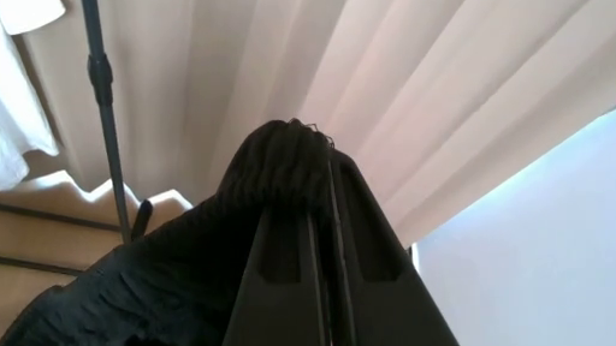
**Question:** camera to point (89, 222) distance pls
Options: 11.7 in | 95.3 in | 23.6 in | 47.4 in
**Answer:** 47.4 in

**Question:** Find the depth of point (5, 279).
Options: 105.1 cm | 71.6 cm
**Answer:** 105.1 cm

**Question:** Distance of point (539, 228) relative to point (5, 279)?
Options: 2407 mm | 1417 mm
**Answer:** 1417 mm

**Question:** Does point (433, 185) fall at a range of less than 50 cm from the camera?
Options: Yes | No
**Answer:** No

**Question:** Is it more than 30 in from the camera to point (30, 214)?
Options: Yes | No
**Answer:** Yes

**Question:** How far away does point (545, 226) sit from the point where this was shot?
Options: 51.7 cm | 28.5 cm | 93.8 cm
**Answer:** 93.8 cm

